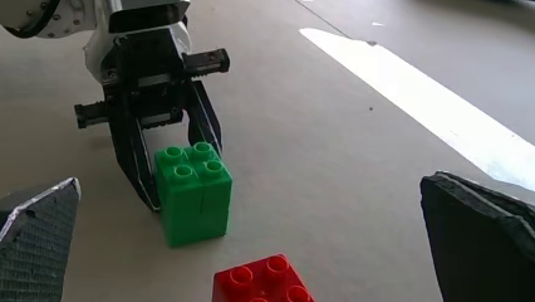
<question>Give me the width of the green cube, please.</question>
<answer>33 mm wide.</answer>
